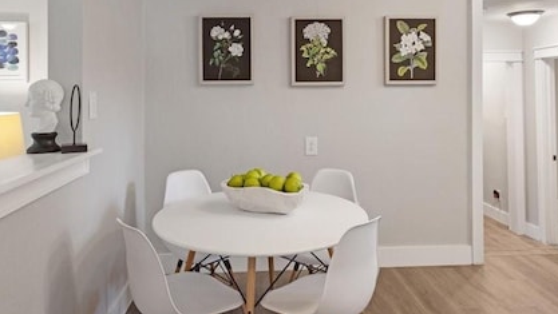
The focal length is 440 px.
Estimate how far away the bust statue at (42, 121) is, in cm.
182.4
